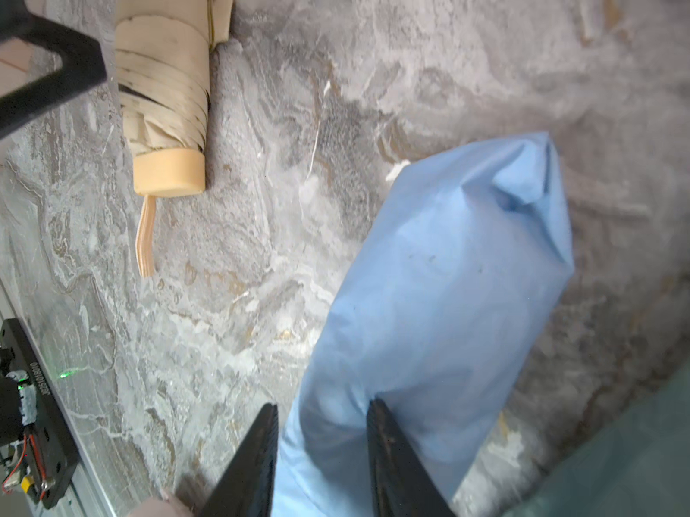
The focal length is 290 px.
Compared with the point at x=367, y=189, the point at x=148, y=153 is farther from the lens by 3 centimeters.
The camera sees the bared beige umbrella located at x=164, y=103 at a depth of 17 centimeters.
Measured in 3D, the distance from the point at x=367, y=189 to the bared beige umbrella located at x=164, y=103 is 13 centimeters.
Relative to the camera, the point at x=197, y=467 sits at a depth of 19 centimeters.
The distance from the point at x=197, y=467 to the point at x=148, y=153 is 20 centimeters.
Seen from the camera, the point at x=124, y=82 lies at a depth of 17 centimeters.
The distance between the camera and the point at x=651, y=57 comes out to 11 centimeters.
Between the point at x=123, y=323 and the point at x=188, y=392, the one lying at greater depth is the point at x=123, y=323.
